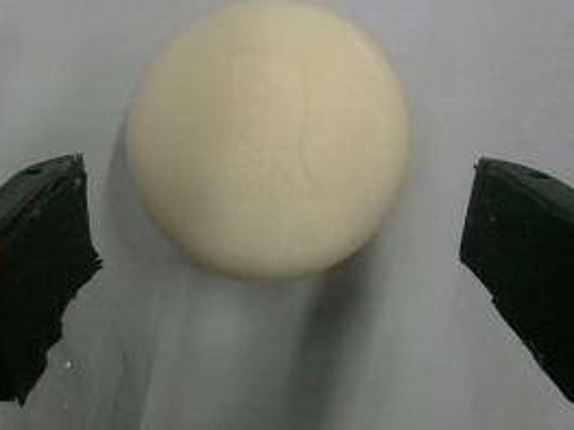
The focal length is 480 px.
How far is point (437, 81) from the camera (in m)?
0.14
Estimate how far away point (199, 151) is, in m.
0.10
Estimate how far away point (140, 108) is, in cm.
10.8
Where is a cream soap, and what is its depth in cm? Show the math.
Pixel: (267, 136)
Endpoints: (191, 21), (347, 256)
Span in pixels = √((347 − 191)² + (256 − 21)²) = 282 px
Actual span ≈ 6.3 cm
Depth = focal length × actual span ÷ span in pixels = 480 × 6.3 ÷ 282 = 10.7 cm
